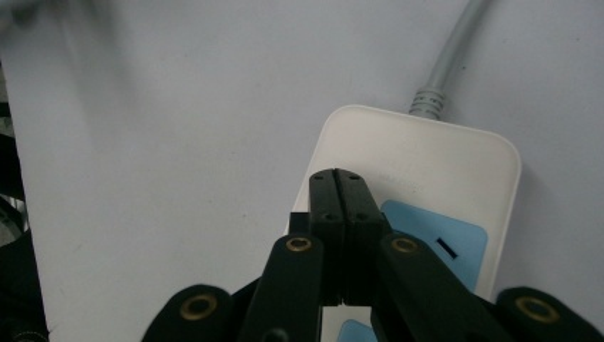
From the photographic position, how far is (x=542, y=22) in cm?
13.9

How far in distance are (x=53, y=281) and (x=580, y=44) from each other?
29.5 cm

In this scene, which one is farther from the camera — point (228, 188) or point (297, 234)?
point (228, 188)

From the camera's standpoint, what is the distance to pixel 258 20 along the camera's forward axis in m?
0.189

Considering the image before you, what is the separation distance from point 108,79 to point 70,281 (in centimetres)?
13.4

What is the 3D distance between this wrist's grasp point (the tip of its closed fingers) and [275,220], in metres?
0.048

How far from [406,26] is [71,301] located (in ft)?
0.777

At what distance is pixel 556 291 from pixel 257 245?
12.1cm

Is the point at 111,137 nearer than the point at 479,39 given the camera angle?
No

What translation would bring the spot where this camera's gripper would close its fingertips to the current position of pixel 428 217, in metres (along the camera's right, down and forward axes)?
(0.034, 0.009, -0.008)

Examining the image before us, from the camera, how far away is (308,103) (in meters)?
0.163

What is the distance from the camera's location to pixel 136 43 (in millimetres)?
218

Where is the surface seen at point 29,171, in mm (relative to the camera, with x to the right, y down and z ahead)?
(-190, 1, 214)

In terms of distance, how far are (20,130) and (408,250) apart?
0.943 ft

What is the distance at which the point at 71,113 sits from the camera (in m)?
0.218

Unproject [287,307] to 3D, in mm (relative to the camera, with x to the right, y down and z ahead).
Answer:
(-2, 23, 51)

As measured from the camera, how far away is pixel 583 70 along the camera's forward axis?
0.129 m

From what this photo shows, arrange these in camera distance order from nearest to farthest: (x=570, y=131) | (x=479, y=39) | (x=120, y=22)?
(x=570, y=131), (x=479, y=39), (x=120, y=22)

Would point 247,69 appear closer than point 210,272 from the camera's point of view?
No

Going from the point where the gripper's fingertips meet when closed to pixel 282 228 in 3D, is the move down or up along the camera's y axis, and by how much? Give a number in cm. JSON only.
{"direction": "down", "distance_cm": 2.1}

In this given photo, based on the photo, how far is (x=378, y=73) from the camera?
15.6cm

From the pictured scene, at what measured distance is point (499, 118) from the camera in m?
0.134

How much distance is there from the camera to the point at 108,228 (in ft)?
0.592

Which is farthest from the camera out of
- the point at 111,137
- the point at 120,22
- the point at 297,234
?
the point at 120,22

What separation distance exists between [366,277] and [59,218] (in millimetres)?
208

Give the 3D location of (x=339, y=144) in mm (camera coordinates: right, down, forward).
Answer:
(15, -10, 121)

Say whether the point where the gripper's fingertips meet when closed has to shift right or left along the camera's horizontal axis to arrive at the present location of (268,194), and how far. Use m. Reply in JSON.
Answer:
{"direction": "left", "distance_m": 0.025}
